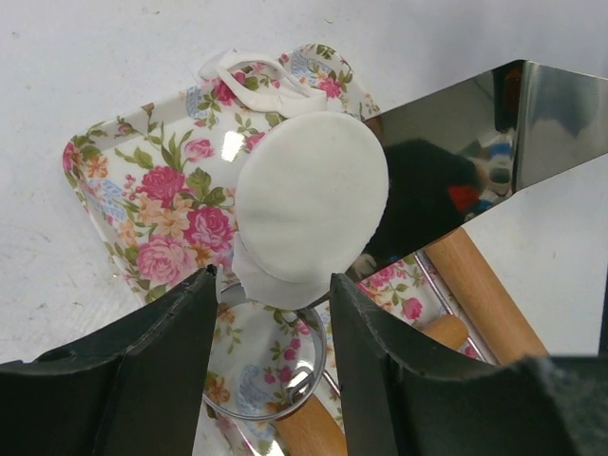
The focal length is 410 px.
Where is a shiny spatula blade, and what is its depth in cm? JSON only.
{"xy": [499, 132], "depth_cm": 18.9}
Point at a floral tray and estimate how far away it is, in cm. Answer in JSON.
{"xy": [152, 161], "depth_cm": 26.1}
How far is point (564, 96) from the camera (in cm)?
18.3
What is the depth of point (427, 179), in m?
0.187
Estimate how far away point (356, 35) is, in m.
0.345
